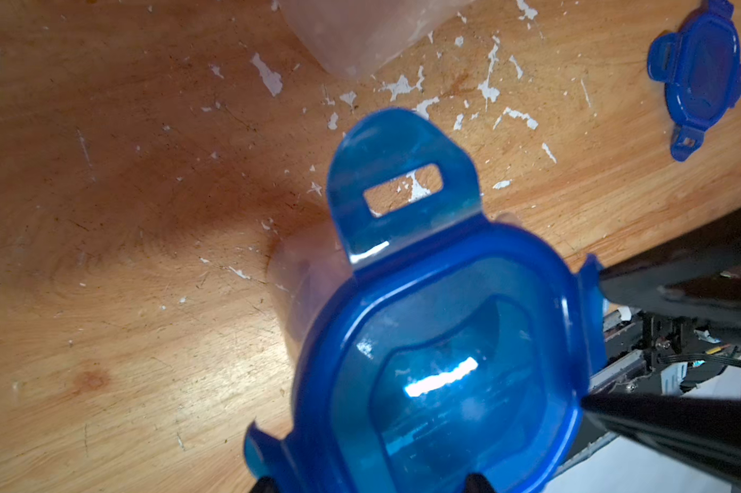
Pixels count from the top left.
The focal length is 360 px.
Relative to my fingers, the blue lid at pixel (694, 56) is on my right.
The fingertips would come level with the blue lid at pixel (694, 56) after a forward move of 27.6 cm.
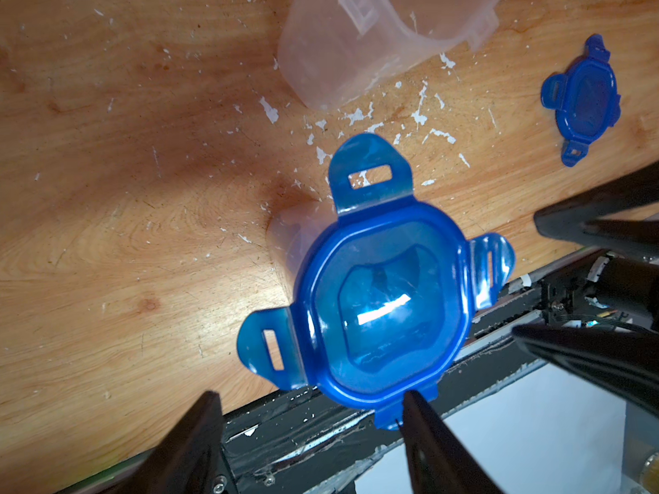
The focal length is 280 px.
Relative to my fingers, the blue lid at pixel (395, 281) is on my right.
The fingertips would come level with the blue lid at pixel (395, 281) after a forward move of 3.2 cm.
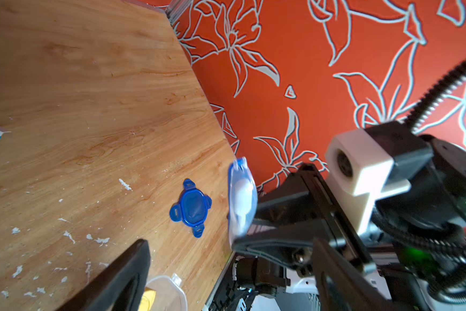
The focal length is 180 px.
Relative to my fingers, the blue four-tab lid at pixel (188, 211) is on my left.
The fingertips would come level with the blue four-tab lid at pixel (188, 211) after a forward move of 25.4 cm.
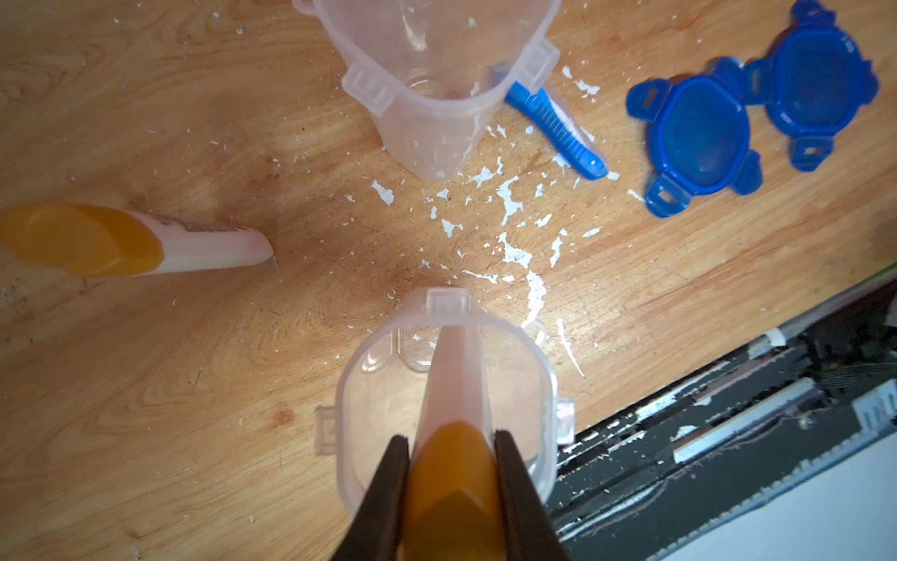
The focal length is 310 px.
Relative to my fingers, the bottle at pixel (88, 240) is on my left.
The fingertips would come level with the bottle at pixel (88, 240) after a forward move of 4.0 cm.
